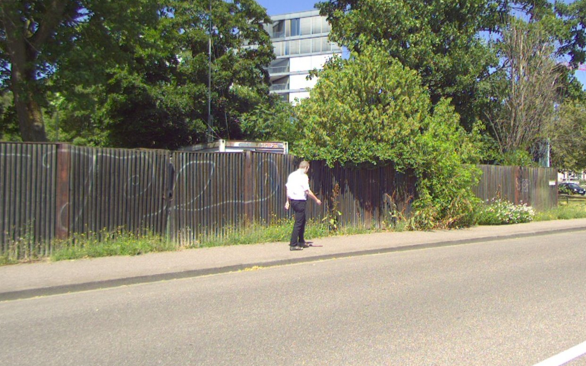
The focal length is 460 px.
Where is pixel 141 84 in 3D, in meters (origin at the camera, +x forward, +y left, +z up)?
(27.05, 8.75, 5.52)

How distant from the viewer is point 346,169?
1298 cm

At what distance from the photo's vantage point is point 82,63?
14.7 metres

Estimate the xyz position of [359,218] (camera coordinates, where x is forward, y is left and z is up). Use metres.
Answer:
(13.32, -1.91, -0.98)

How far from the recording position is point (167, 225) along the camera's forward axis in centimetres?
999

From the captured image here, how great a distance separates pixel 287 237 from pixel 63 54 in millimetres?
10400

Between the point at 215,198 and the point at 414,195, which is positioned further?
the point at 414,195

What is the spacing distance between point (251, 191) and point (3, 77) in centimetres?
1133

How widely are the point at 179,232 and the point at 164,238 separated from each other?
405mm

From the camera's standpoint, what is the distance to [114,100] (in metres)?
27.9

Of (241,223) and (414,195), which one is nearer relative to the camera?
(241,223)

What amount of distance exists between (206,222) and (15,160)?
3870mm

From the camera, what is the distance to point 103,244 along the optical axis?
894cm

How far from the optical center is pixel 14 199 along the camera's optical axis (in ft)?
27.7

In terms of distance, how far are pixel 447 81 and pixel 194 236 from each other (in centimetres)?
1599

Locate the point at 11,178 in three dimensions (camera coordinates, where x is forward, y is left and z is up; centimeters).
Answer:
(838, 499, 9)

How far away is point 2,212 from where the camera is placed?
828 cm

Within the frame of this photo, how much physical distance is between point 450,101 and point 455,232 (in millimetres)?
10085

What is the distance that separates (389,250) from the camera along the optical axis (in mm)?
9892

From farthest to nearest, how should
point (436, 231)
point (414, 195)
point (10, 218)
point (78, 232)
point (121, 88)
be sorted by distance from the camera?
1. point (121, 88)
2. point (414, 195)
3. point (436, 231)
4. point (78, 232)
5. point (10, 218)

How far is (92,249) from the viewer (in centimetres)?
885

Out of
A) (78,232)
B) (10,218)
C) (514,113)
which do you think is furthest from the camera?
(514,113)

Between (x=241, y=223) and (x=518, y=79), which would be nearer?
(x=241, y=223)
